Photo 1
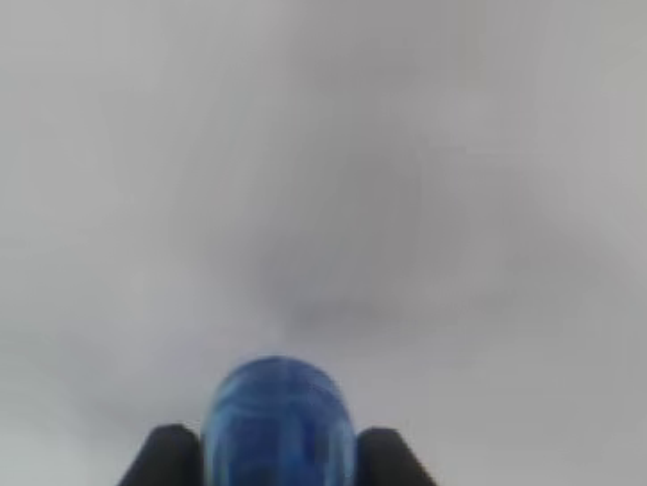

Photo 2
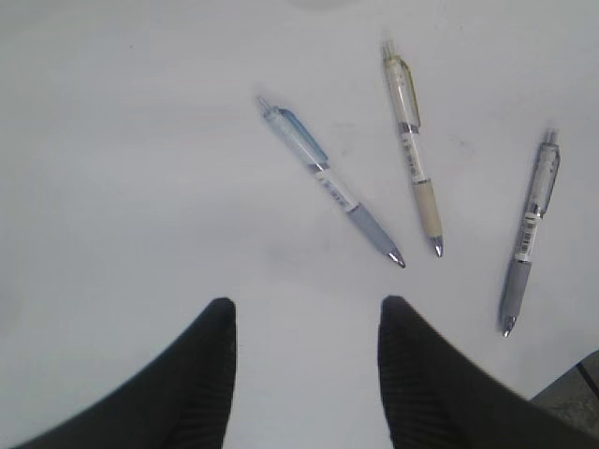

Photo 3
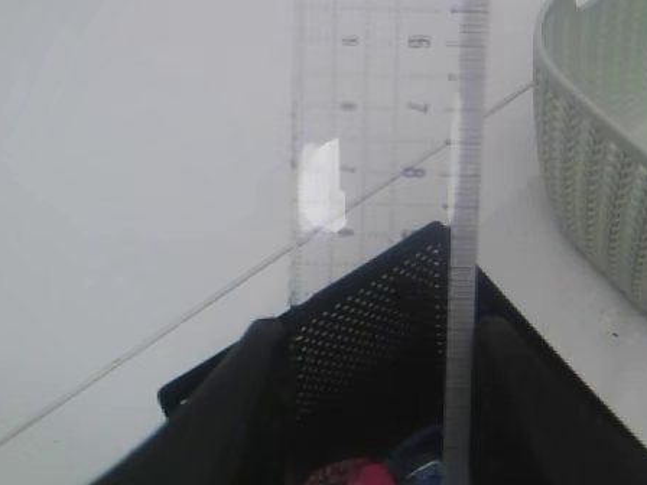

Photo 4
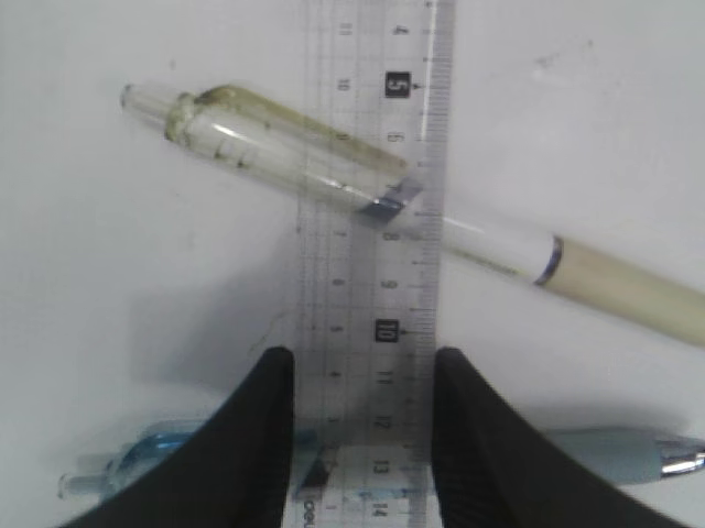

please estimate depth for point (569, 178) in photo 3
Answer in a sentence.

Point (569, 178) in photo 3 sits about 9.1 inches away.

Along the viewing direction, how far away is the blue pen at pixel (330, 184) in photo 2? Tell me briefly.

About 11.8 inches from the camera.

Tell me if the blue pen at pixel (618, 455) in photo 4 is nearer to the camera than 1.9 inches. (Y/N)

N

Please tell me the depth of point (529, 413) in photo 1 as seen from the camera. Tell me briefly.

Roughly 5.6 inches from the viewpoint.

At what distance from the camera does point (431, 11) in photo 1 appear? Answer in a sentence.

Point (431, 11) in photo 1 sits about 4.7 inches away.

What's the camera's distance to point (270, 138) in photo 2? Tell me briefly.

Close to 11.6 inches.

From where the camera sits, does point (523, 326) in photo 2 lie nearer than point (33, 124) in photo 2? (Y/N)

N

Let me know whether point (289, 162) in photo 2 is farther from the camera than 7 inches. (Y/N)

Y

